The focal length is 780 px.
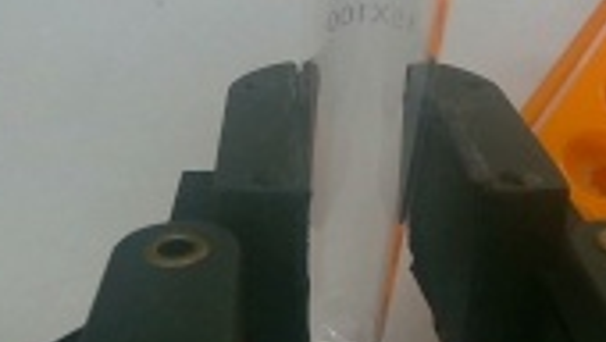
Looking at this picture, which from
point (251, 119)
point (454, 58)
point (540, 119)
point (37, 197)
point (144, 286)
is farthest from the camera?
point (454, 58)

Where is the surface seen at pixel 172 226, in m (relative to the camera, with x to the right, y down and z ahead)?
(-0.013, 0.005, 0.077)

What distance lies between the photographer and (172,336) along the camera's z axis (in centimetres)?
6.2

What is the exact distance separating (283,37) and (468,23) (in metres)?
0.062

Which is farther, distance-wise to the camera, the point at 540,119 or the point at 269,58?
the point at 269,58

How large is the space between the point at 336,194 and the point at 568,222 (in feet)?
0.091

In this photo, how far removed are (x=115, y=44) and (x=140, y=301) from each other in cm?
20.0

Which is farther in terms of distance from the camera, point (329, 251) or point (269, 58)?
point (269, 58)

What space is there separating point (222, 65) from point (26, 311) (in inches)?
3.79

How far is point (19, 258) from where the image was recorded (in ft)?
0.675

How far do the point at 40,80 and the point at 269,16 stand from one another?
0.253 ft

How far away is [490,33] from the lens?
0.835 feet

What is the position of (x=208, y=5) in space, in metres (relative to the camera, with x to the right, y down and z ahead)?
(-0.032, -0.057, 0.265)

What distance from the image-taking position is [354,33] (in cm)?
8.1

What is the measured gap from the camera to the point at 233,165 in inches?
3.21

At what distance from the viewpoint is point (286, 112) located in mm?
91

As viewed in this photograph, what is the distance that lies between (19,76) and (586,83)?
0.556ft

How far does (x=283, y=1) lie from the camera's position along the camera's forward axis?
0.870 ft

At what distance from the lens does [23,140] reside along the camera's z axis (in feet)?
0.754

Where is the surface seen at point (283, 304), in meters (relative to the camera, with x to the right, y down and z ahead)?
(-0.002, 0.014, 0.080)

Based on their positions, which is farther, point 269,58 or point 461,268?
point 269,58

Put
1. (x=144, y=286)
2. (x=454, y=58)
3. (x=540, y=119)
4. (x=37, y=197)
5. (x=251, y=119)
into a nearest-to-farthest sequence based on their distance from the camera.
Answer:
(x=144, y=286)
(x=251, y=119)
(x=540, y=119)
(x=37, y=197)
(x=454, y=58)

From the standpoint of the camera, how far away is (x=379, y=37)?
0.266ft
